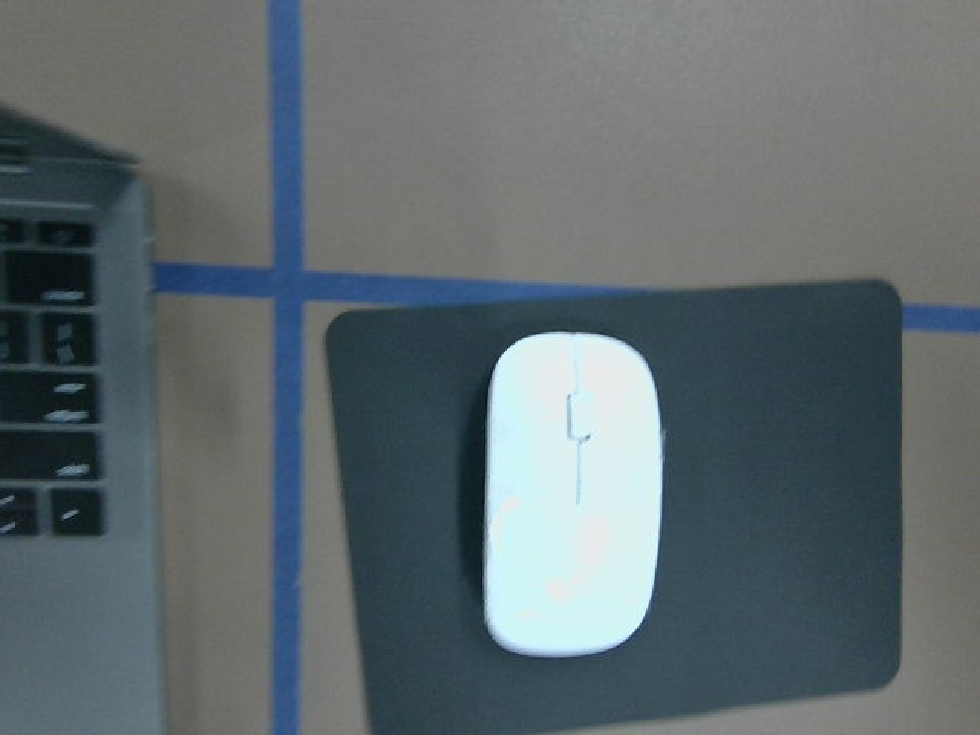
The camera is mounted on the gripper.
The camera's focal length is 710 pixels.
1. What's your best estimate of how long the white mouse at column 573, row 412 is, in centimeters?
Along its longest axis, the white mouse at column 573, row 412 measures 10.9 cm.
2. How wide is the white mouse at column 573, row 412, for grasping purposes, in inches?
To grasp the white mouse at column 573, row 412, the gripper must open about 2.3 in.
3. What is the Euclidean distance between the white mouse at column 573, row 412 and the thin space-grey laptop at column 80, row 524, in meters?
The actual distance between the white mouse at column 573, row 412 and the thin space-grey laptop at column 80, row 524 is close to 0.163 m.
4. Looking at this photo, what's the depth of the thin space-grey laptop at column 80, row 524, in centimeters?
The thin space-grey laptop at column 80, row 524 sits 22.9 cm from the camera.
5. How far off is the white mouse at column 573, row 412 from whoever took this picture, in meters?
From the viewpoint of this photo, the white mouse at column 573, row 412 is 0.231 m away.
